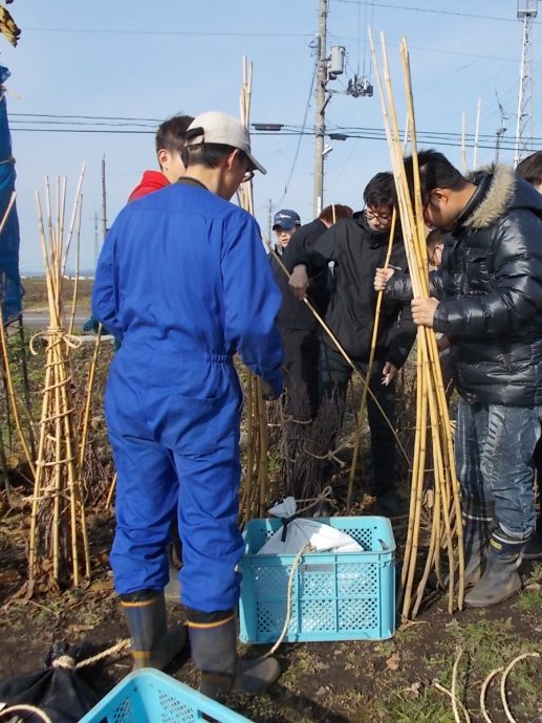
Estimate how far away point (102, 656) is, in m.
2.338
